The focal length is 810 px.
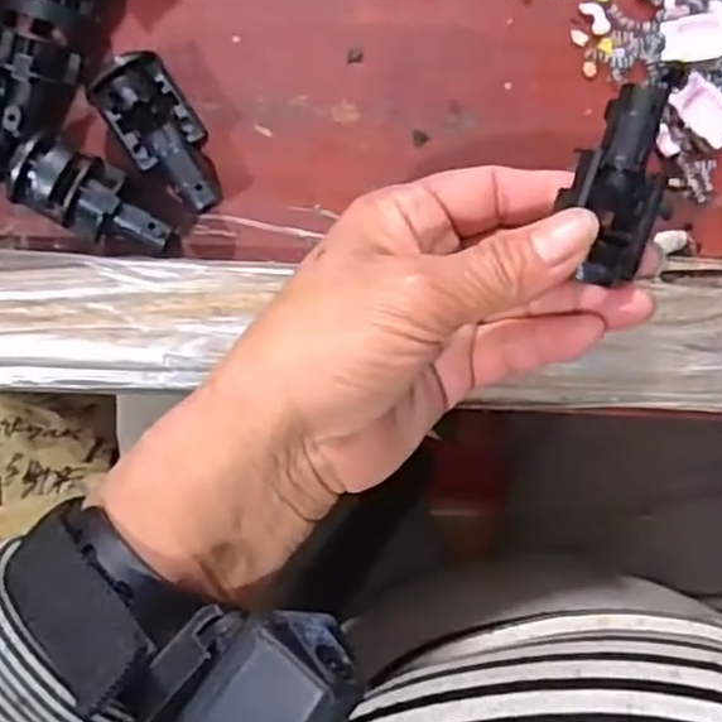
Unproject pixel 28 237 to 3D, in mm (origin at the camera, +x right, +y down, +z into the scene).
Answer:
(-116, -43, 282)

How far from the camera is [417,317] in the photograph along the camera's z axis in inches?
7.92

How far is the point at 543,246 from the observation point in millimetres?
209

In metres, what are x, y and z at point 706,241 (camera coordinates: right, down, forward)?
(0.120, -0.042, 0.281)

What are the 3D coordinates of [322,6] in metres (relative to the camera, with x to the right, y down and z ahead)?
(-0.013, -0.121, 0.276)

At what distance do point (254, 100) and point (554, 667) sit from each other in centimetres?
21.3

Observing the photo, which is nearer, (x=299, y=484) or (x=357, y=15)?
(x=299, y=484)

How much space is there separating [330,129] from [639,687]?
8.09 inches

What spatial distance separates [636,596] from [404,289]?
0.20 metres

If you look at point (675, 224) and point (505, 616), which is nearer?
point (675, 224)

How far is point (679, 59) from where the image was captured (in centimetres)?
26.7

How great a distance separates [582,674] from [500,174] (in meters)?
0.16

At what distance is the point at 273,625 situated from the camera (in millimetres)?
202

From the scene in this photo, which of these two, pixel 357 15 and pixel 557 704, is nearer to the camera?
pixel 557 704

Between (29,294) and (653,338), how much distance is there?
0.20 metres

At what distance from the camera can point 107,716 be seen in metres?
0.20

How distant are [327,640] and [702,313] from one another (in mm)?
160

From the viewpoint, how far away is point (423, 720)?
0.855ft

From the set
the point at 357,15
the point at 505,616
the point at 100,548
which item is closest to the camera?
the point at 100,548

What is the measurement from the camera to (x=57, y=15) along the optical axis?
25.8 cm

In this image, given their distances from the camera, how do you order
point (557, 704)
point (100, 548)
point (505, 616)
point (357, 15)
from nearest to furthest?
point (100, 548) → point (557, 704) → point (357, 15) → point (505, 616)

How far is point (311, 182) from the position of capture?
0.28 m

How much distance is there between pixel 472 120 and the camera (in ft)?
0.92
